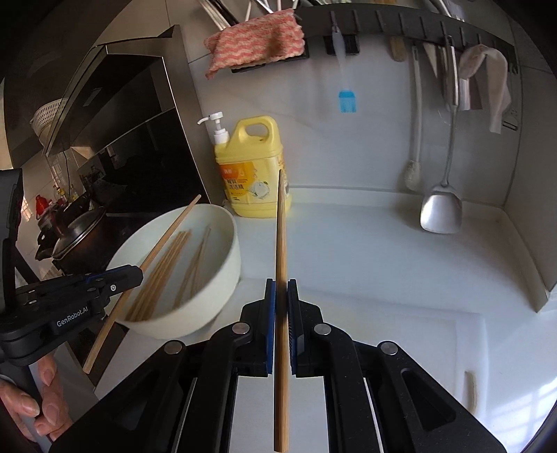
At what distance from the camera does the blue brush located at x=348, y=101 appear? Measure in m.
0.28 m
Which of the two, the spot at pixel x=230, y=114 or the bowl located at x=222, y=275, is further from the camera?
the spot at pixel x=230, y=114
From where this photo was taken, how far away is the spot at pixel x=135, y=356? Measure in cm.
25 cm
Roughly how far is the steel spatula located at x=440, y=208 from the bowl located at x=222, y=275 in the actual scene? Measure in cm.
39 cm
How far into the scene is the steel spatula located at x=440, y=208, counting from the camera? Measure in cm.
31 cm
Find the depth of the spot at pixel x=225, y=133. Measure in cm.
38 cm
